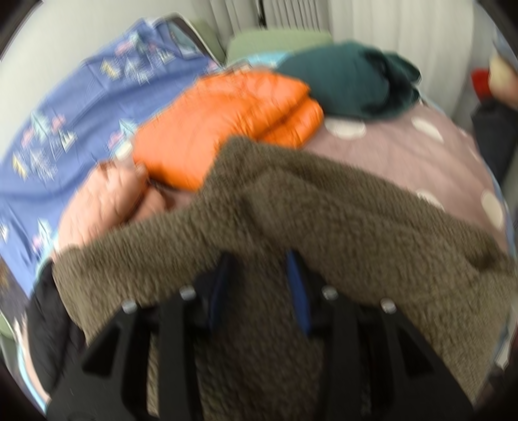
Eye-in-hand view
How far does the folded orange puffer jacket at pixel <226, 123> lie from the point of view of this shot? ~0.217 m
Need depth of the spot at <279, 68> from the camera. ~0.338 m
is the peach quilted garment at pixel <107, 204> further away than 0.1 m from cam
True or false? True
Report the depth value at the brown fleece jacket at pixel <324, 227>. ~0.121 m
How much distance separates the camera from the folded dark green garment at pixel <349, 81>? ~0.234 m
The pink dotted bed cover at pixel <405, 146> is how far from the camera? ~0.225 m
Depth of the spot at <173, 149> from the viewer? ~0.251 m
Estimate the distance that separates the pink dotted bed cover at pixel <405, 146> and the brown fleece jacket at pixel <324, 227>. ~0.225 m
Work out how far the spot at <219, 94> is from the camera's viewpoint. ~0.272 m
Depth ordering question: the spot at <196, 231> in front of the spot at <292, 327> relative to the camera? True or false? False
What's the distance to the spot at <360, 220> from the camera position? ~0.117 m
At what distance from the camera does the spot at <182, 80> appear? ~0.760 m
